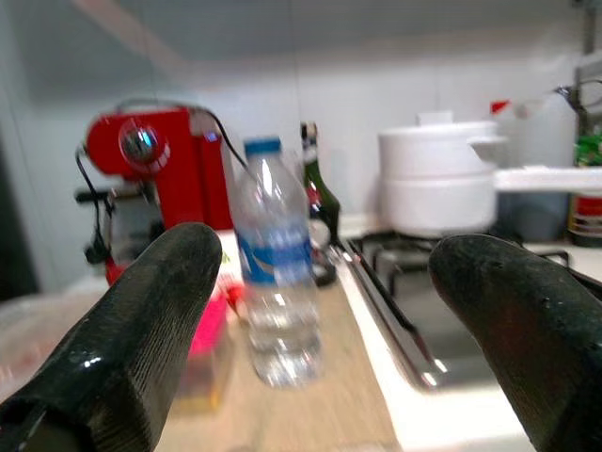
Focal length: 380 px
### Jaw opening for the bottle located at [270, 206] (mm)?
55 mm.

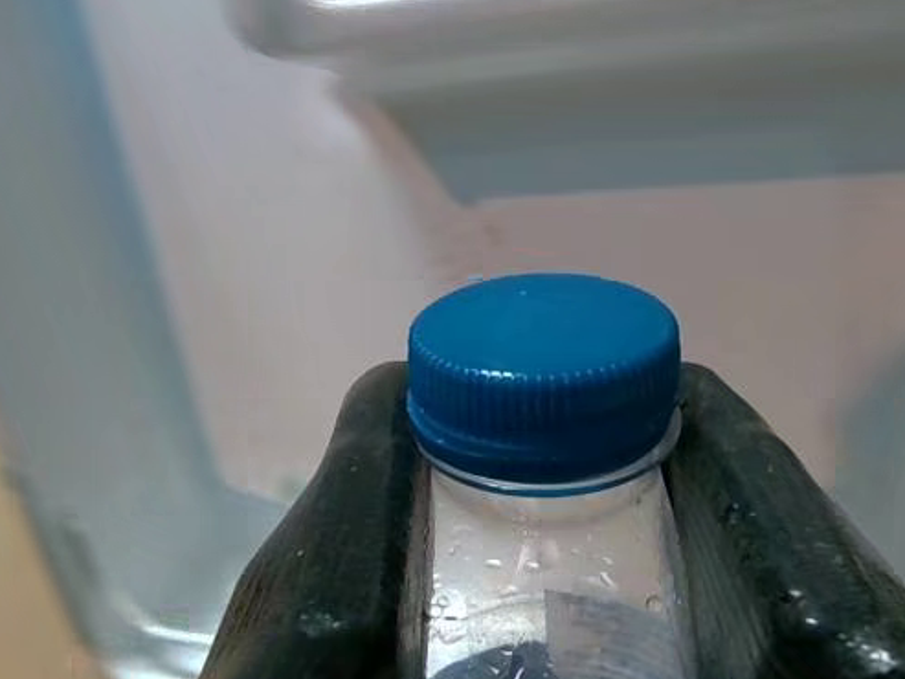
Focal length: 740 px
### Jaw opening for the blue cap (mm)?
27 mm.

